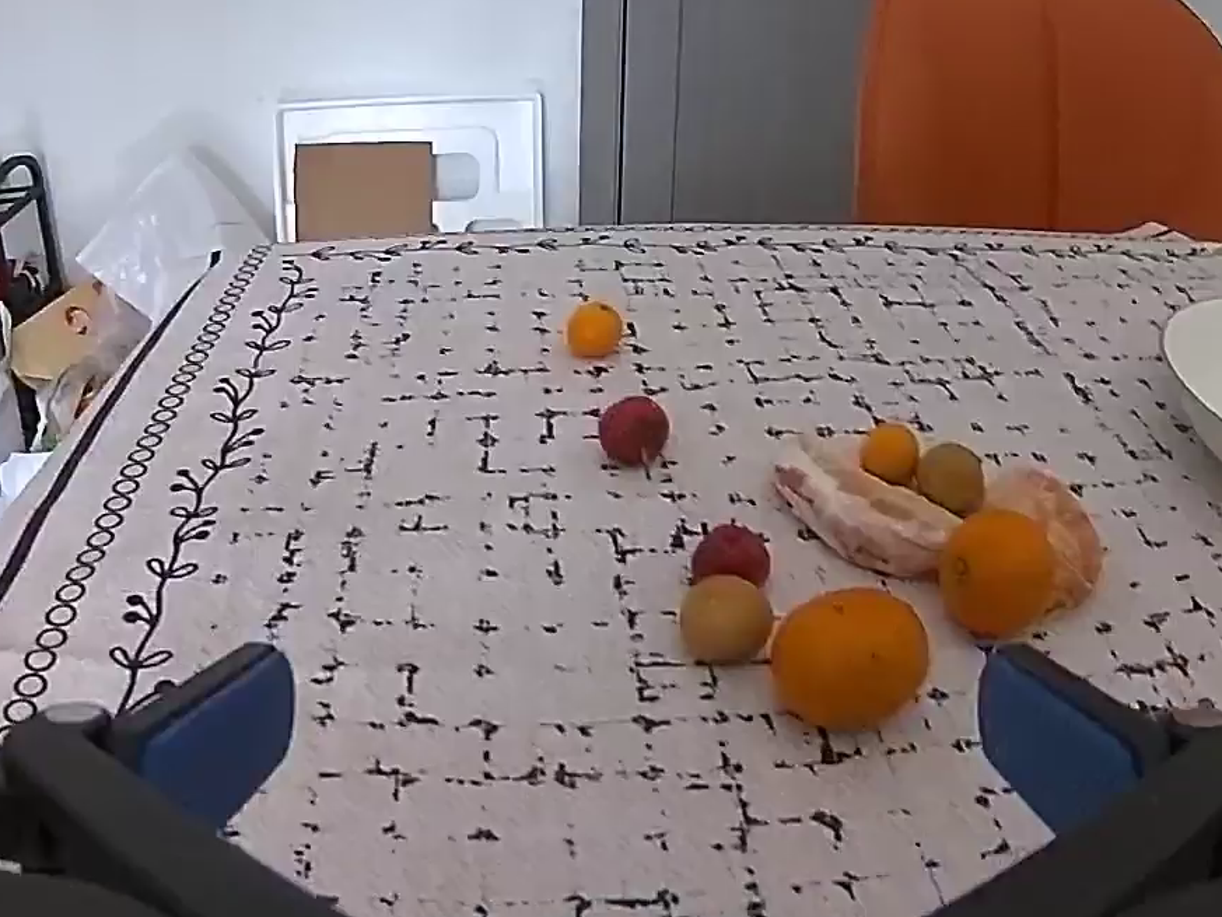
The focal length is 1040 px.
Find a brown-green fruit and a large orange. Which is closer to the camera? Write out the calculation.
Brown-green fruit: at (725, 618), depth ≈ 29.7 cm
Large orange: at (850, 655), depth ≈ 26.8 cm
Compare the depths: 26.8 < 29.7
Closer: large orange
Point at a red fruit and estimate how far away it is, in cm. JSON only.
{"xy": [633, 427], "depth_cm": 37.8}
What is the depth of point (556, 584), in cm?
33.0
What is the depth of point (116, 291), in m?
1.563
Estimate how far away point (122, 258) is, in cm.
154.6
